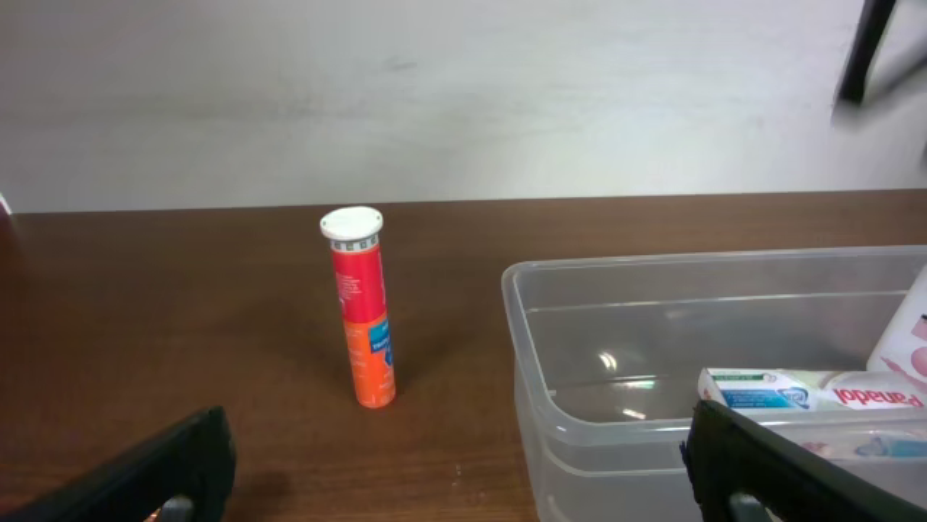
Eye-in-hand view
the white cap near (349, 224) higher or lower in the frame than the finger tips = higher
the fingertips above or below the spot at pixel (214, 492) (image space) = above
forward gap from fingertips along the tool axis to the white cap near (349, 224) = 175 mm
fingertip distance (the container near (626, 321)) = 246 mm
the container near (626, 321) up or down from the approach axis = down
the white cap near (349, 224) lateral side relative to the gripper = left
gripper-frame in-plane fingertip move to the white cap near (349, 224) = left by 64 mm; down by 24 mm
